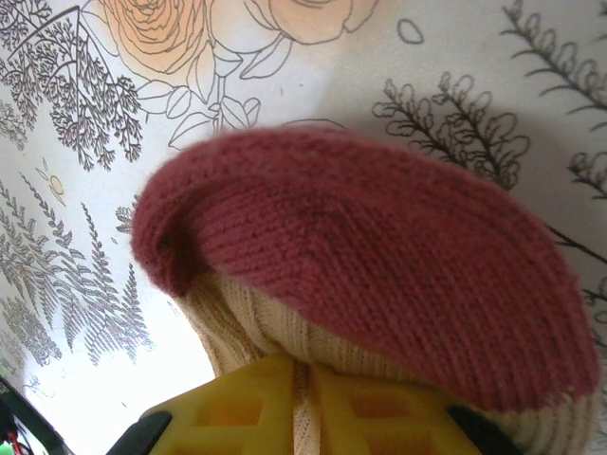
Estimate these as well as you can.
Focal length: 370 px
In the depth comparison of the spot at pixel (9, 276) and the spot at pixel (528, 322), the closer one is the spot at pixel (528, 322).
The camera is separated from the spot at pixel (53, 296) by eighteen centimetres.
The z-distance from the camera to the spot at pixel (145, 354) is fifteen centimetres.
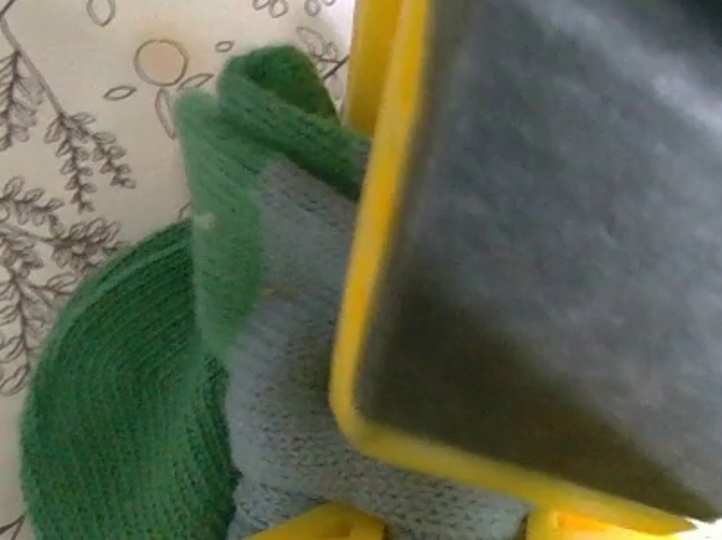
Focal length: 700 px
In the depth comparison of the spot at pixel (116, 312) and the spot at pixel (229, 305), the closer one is the spot at pixel (229, 305).
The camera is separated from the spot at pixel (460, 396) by five centimetres.
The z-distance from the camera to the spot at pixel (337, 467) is eight centimetres.
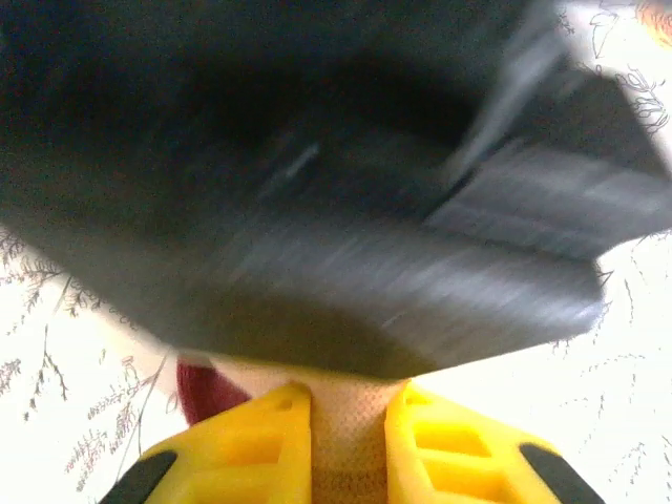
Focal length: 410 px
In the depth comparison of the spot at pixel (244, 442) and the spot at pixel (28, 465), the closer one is the spot at pixel (244, 442).
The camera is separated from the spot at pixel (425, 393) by eight centimetres.
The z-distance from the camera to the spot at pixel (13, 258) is fourteen centimetres.
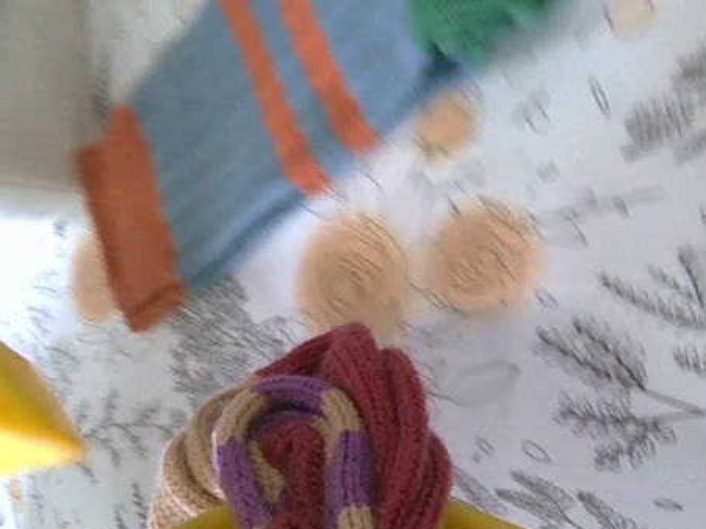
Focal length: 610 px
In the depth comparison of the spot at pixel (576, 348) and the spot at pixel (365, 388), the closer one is the spot at pixel (365, 388).
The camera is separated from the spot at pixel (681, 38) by thirteen centimetres.
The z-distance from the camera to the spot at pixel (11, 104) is twenty-five centimetres.
